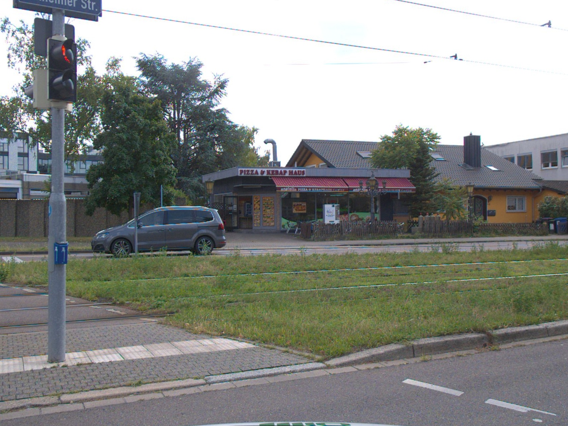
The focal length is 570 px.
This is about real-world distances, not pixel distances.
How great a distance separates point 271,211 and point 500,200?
20.5 meters

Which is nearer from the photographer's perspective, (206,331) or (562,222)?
(206,331)

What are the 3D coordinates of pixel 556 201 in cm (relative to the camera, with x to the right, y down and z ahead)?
(1907, -76, 4043)

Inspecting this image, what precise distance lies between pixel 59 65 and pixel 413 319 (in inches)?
192

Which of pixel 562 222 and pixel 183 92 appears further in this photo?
pixel 183 92

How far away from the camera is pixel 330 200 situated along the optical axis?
37.7m

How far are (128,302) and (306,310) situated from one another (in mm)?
3157

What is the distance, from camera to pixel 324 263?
15.3m

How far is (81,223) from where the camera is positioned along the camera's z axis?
36.2 meters

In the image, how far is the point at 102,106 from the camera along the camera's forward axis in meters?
32.7

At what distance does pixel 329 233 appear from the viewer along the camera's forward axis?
32385mm

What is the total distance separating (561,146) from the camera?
56.2 metres

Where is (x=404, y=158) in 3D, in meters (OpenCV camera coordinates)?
(8.03, -3.42, 38.21)

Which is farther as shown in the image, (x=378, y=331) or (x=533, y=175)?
(x=533, y=175)

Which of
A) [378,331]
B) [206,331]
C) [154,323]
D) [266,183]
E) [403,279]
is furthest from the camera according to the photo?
[266,183]

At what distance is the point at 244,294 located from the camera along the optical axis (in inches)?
392

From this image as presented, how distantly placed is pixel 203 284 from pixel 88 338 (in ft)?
15.9

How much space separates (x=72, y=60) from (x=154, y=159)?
27.0 meters

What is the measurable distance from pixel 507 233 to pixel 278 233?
1453 cm

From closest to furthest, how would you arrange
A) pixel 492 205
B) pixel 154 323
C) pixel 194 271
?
1. pixel 154 323
2. pixel 194 271
3. pixel 492 205

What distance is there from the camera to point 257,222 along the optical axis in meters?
37.6

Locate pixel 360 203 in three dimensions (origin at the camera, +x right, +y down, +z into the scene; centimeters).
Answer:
(568, -68, 4289)

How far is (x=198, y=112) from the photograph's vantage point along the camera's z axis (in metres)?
59.6
